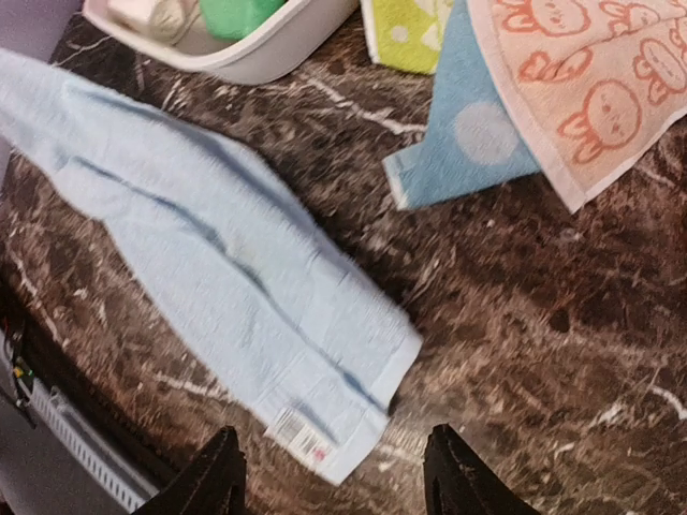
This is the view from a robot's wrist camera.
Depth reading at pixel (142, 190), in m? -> 0.30
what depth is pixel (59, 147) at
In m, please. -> 0.35
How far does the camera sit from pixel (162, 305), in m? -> 0.29
